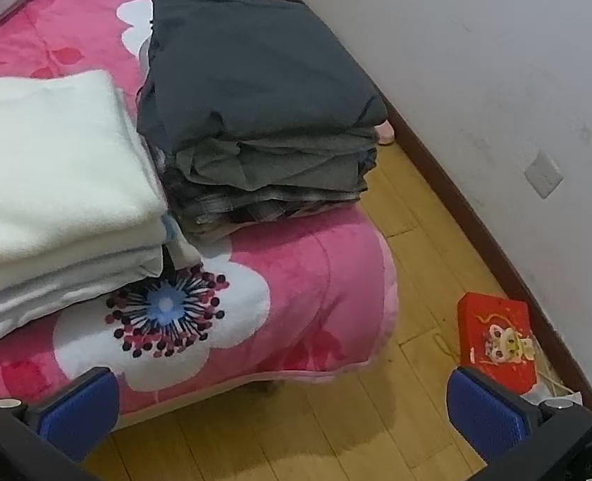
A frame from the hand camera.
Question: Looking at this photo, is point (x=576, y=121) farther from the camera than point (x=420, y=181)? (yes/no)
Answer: No

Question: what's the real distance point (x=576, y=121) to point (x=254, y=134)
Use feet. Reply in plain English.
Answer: approx 3 ft

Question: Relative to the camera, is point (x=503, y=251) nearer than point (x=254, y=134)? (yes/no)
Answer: No

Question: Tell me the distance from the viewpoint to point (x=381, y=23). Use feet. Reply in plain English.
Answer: Depth: 5 ft.

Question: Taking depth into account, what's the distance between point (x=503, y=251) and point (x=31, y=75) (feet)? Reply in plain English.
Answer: 4 ft

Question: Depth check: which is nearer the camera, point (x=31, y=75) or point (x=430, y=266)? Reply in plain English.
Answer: point (x=31, y=75)

